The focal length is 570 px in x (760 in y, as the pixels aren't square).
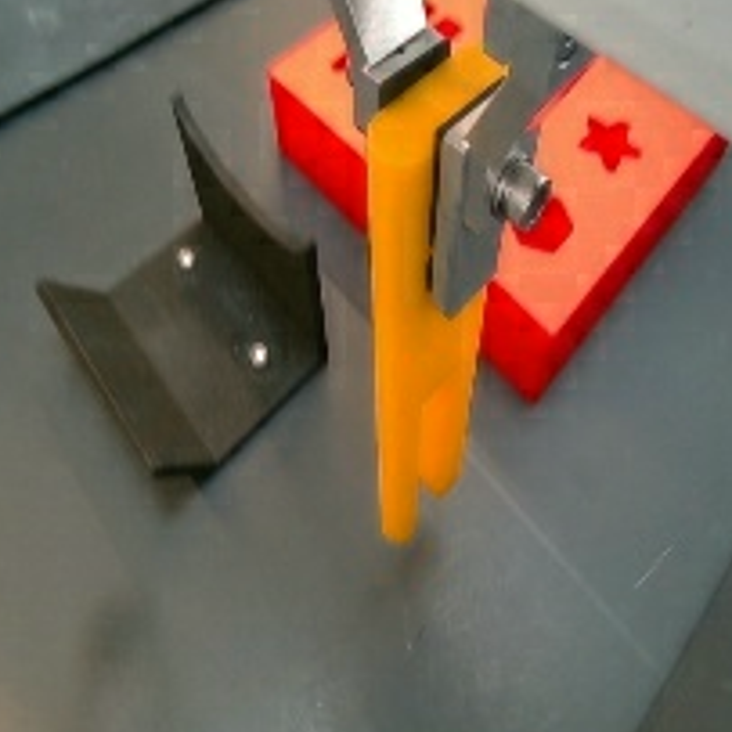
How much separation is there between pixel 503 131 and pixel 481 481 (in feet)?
0.666

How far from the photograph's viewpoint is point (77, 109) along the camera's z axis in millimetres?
436

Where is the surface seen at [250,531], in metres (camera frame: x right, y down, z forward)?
(-0.058, 0.062, 0.287)

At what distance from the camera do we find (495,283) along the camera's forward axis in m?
0.288

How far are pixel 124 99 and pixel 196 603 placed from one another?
311 millimetres

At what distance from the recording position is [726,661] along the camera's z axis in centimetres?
23.1

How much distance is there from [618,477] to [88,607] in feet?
0.884

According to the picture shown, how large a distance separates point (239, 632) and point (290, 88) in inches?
9.64

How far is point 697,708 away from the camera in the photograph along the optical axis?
225 millimetres

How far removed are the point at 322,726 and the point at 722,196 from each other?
1.190ft

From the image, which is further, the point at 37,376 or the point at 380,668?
the point at 37,376

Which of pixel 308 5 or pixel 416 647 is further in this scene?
pixel 308 5

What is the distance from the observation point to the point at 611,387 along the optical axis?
1.035 ft

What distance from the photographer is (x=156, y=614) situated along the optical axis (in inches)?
10.66

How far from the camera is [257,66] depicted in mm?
454

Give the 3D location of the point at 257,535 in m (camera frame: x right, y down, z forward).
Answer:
(-0.054, 0.064, 0.286)

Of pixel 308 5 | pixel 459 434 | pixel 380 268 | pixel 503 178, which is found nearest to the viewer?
pixel 503 178

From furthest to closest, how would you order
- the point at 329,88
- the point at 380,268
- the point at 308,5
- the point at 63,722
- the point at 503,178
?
the point at 308,5 > the point at 329,88 > the point at 63,722 > the point at 380,268 > the point at 503,178

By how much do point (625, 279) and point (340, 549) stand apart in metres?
0.212

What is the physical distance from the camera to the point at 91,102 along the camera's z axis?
439mm

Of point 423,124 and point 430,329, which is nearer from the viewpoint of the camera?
point 423,124

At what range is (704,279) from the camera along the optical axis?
347mm

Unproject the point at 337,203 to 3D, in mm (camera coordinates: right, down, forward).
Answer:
(-19, -82, 380)
